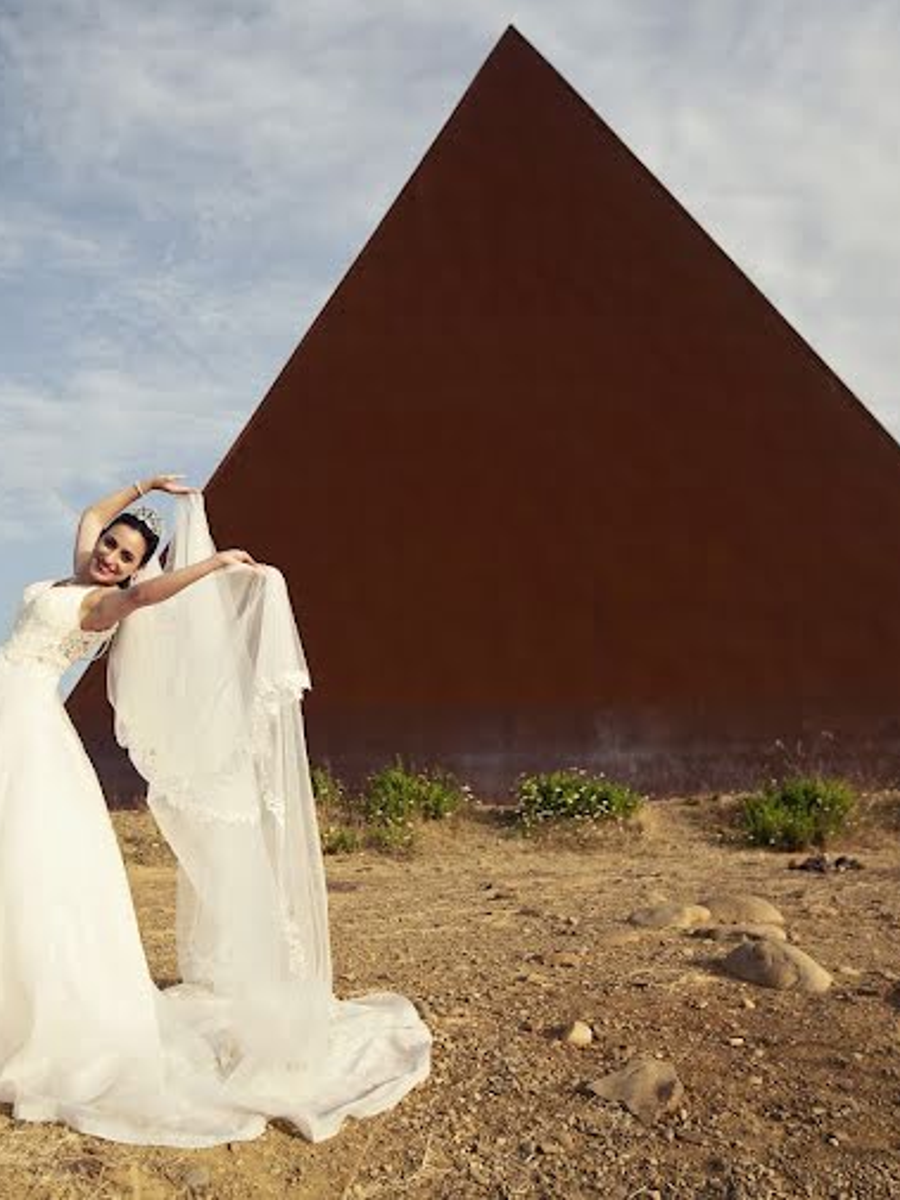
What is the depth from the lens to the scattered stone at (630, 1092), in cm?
370.3
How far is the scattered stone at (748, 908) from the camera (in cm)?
589.5
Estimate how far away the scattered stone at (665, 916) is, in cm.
578.9
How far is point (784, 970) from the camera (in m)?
4.695
